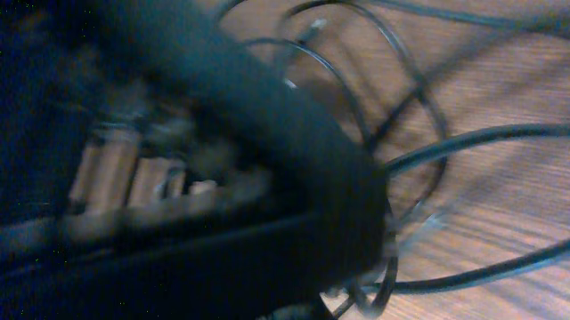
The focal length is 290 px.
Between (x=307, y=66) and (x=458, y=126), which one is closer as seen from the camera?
(x=458, y=126)

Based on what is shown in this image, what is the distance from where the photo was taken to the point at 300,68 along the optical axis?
18.5 cm

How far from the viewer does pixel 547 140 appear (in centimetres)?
11.9

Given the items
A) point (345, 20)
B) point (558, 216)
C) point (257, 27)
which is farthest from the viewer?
point (257, 27)

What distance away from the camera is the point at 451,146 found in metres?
0.136

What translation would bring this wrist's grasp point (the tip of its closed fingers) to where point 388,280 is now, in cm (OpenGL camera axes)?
(5.3, -2.5, -4.7)

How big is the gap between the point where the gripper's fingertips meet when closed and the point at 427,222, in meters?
0.081

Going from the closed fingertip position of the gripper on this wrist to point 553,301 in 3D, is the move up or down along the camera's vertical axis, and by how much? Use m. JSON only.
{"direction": "down", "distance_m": 0.021}

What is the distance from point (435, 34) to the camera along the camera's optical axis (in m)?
0.147

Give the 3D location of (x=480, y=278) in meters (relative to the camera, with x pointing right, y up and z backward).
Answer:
(0.086, -0.052, -0.124)

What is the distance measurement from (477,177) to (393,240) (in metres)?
0.048

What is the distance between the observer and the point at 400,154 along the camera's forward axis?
0.483 feet

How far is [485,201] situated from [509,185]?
11mm

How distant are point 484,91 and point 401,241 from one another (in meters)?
0.081

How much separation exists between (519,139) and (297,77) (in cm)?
12.0

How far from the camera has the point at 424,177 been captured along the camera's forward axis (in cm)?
14.1

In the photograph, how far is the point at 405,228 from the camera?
0.464 ft

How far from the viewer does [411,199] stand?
0.465ft

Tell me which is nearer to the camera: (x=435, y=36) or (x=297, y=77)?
(x=435, y=36)

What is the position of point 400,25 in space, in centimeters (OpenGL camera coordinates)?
(6.4, 7.3, -15.6)

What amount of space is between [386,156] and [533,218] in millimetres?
65

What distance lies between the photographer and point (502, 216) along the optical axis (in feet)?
0.404

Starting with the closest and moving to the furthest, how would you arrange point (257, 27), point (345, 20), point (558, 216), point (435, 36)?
point (558, 216), point (435, 36), point (345, 20), point (257, 27)

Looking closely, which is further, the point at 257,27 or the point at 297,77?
the point at 257,27

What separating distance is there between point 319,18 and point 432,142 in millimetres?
105

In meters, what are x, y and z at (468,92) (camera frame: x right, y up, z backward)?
(0.088, 0.032, -0.136)

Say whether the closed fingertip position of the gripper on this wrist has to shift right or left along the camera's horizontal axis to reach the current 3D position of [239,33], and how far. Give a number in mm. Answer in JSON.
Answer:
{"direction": "left", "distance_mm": 33}
